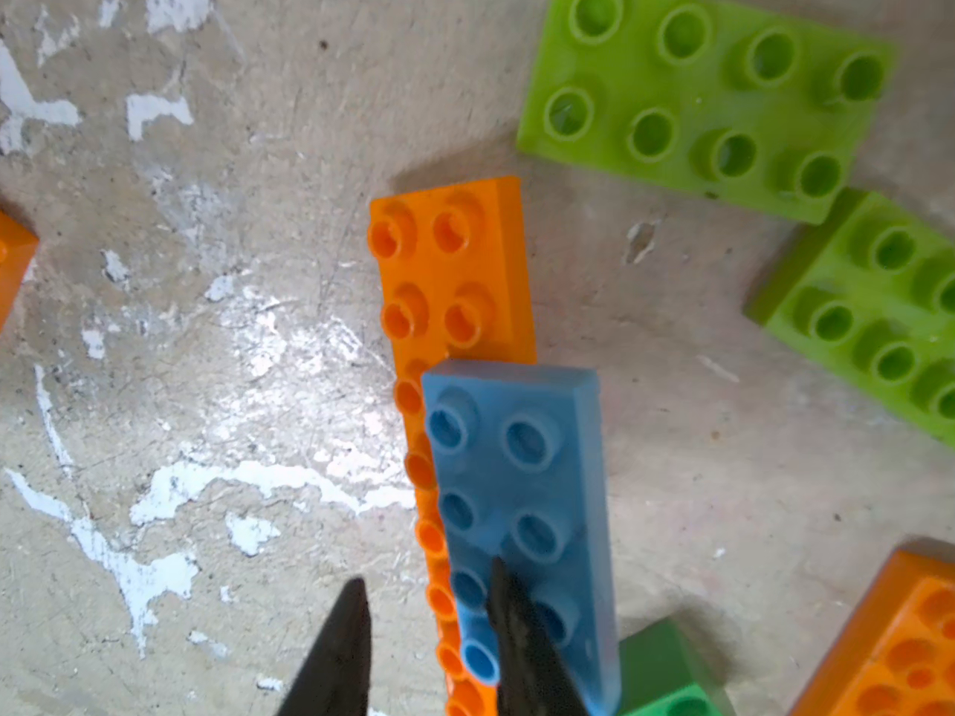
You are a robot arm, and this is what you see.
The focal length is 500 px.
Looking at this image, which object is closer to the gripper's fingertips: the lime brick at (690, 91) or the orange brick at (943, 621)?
lime brick

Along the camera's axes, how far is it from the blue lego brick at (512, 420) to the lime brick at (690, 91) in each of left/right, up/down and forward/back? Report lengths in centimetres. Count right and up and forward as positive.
(3.6, 5.5, 1.2)

